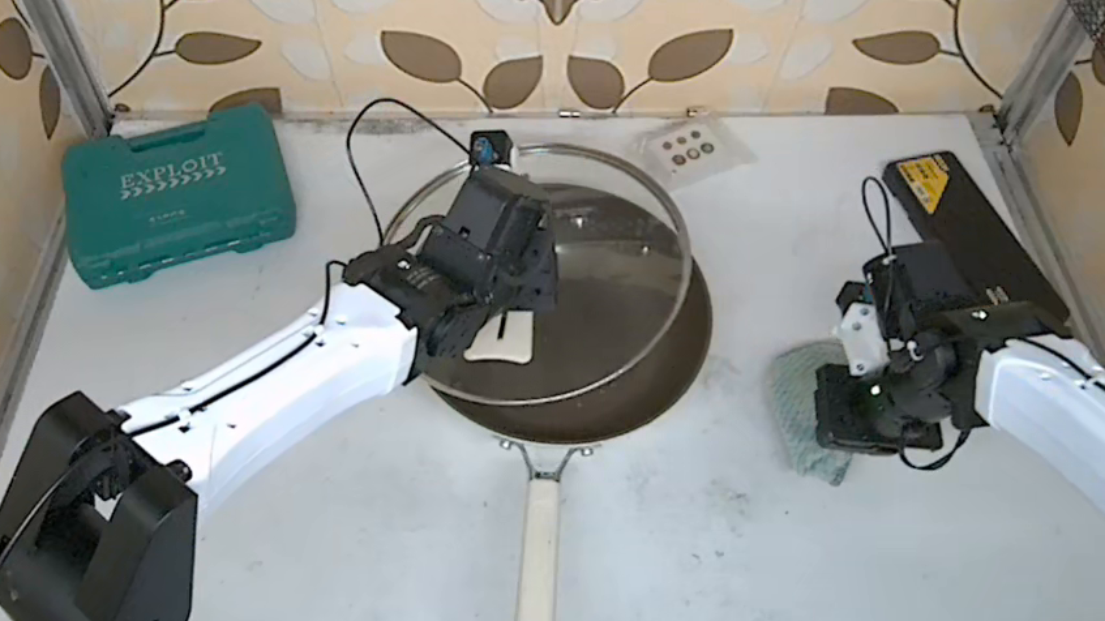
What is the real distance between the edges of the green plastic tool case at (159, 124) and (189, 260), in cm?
19.3
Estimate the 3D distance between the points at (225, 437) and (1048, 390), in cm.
47.3
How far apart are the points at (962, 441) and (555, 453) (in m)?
0.331
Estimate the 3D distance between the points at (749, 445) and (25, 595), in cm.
67.7
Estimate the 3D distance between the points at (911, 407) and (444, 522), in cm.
42.6
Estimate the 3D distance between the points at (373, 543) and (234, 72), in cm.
61.6
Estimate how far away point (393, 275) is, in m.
0.620
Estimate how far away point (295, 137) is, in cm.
122.8
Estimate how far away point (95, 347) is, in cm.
105.0
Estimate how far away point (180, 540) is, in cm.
44.7
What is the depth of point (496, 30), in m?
1.159
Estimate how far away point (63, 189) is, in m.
1.086
